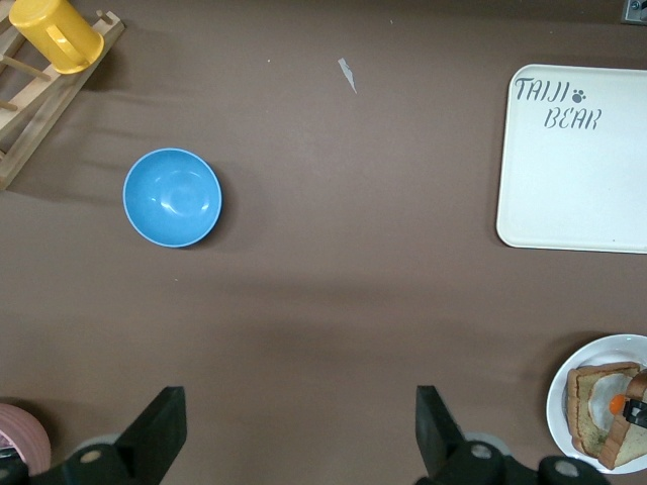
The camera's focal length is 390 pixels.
[INFO] the blue bowl width (mm): 129
[INFO] distance the white plate at (623, 348) to the blue bowl at (172, 187) (mm): 712
[INFO] depth of the white plate at (623, 348) (mm): 585
[INFO] camera-to-bread at (589, 439) distance (mm): 578
